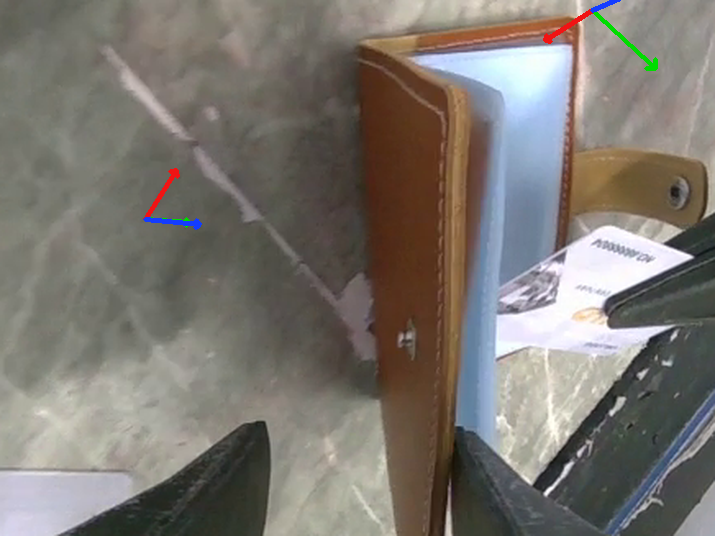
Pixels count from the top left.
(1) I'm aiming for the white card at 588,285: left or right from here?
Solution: Right.
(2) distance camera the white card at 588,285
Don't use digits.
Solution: Eighteen centimetres.
